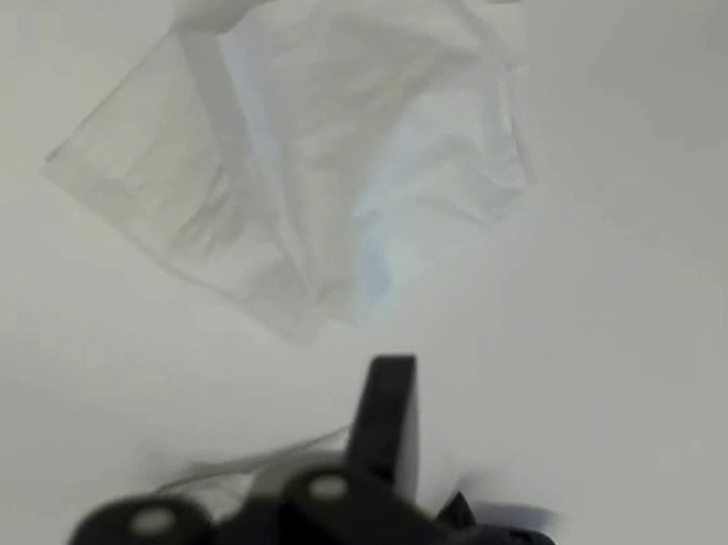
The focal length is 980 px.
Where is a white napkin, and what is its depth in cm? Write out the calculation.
Pixel: (294, 154)
Endpoints: (121, 229), (520, 79)
Span in pixels = √((520 − 121)² + (229 − 79)²) = 426 px
True span ≈ 15.7 cm
Distance = focal length × true span ÷ span in pixels = 980 × 15.7 ÷ 426 = 36.1 cm
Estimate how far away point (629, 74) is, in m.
0.387
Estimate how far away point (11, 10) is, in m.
0.301
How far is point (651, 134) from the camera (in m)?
0.407
